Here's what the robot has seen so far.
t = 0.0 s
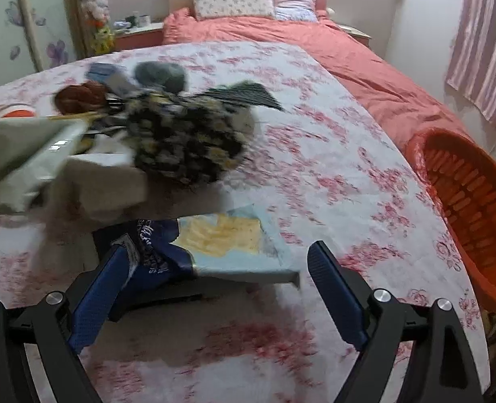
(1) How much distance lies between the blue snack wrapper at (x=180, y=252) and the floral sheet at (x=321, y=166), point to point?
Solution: 13.3 centimeters
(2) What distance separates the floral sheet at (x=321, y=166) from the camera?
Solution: 19.4 centimeters
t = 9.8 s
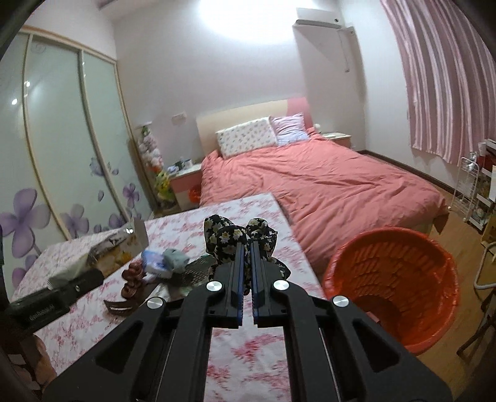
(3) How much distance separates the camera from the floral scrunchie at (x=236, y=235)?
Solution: 13.7 centimeters
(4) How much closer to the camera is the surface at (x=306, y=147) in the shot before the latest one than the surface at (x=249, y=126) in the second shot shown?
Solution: 190.1 centimeters
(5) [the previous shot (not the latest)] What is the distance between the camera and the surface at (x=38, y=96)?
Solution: 25.4 centimeters
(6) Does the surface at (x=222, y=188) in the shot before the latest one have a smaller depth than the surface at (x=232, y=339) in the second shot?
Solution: yes
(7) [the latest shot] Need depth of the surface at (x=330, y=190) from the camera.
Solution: 102.2 centimeters
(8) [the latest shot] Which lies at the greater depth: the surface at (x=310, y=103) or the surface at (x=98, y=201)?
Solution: the surface at (x=310, y=103)
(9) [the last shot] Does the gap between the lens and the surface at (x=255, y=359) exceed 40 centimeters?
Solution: no
